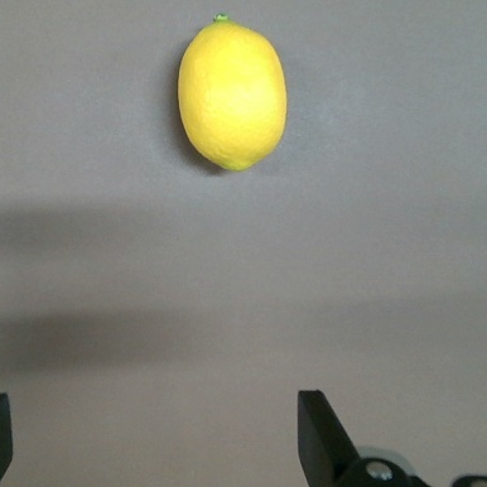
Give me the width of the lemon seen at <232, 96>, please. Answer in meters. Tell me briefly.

The width across the lemon seen at <232, 96> works out to 0.058 m.

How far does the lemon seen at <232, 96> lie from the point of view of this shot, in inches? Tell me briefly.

Measured from the camera, the lemon seen at <232, 96> is 9.6 in away.

